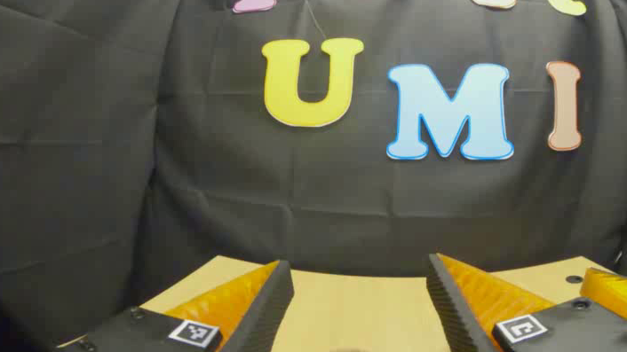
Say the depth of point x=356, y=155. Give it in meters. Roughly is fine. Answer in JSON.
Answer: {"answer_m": 0.89}
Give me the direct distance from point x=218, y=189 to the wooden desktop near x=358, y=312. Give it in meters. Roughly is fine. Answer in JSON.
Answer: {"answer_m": 0.66}
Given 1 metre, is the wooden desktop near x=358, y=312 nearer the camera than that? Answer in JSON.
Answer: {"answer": true}
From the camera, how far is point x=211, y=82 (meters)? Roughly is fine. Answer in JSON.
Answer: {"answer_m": 0.96}
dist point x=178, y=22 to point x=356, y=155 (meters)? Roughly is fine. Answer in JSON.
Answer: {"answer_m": 1.00}
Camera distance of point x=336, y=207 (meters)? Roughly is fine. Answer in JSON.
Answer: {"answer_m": 0.92}
